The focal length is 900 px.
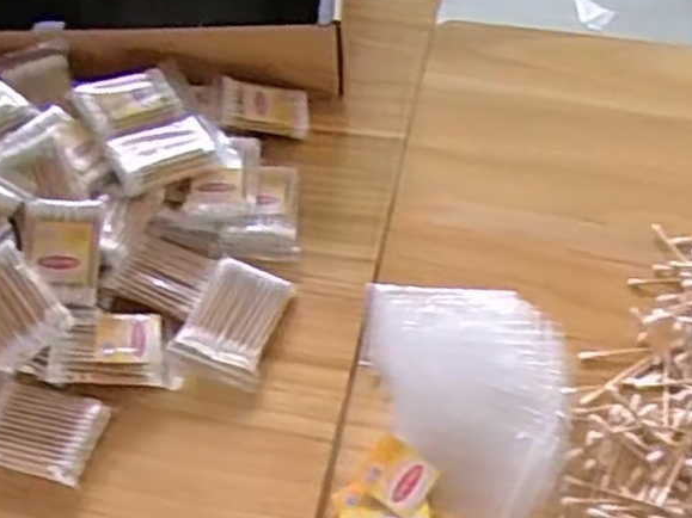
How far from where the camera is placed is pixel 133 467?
22.91 inches

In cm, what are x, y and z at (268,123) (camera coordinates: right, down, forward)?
(-6.6, -11.4, 75.6)

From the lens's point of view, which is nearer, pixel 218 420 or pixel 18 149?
pixel 218 420

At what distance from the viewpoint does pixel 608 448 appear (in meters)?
0.581

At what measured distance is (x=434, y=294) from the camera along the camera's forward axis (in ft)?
2.150

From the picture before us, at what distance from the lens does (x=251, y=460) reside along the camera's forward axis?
0.588m

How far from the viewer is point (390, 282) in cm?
67.9

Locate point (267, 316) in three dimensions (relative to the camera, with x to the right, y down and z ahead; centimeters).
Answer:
(-5.6, 4.1, 63.9)

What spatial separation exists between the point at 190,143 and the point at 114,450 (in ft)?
0.790

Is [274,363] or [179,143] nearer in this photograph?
[274,363]

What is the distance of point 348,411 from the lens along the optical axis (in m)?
0.608

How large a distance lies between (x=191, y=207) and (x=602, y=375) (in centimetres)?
32.4

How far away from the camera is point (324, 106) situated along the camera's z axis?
2.563ft

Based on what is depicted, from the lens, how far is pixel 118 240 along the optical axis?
0.649 m

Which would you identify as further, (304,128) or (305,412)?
(304,128)

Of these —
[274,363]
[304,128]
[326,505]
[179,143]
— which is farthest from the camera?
[304,128]

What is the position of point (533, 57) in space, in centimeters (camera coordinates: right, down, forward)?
(17.4, -18.6, 83.0)

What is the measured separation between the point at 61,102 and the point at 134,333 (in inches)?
8.50

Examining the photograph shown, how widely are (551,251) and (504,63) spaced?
209 millimetres

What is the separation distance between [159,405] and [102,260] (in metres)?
0.111

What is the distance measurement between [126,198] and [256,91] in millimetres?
171

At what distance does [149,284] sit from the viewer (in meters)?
0.645

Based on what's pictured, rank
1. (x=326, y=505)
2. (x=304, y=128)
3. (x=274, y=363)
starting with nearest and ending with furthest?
(x=326, y=505) < (x=274, y=363) < (x=304, y=128)
